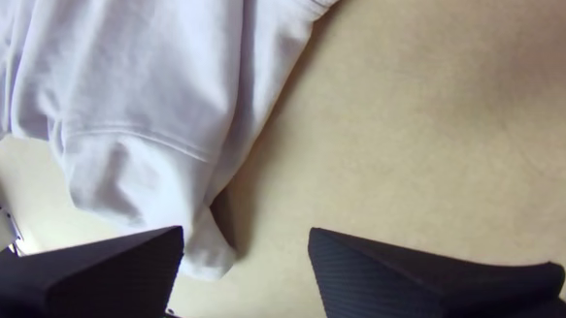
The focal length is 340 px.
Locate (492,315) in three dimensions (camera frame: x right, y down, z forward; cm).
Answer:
(3.3, 2.4, 4.0)

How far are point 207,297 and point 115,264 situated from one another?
207 mm

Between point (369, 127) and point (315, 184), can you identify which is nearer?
point (369, 127)

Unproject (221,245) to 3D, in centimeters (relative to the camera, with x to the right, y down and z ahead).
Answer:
(-3.6, 5.3, 19.6)

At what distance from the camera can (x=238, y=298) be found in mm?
230

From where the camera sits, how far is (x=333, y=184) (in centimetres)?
16.7

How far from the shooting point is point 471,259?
15.7cm

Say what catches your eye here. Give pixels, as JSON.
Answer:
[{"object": "sleeve", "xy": [147, 171]}]

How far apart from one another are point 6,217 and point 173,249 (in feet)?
1.515

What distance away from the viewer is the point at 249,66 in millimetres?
144

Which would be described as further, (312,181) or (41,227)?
(41,227)

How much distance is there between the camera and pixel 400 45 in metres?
0.129

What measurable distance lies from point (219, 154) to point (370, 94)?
78 millimetres

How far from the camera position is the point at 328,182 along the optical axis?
0.167 m

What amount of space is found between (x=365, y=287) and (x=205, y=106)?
4.40 inches

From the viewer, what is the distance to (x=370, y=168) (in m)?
0.157

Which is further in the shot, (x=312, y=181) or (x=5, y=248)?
(x=5, y=248)

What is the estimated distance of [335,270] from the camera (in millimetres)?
89
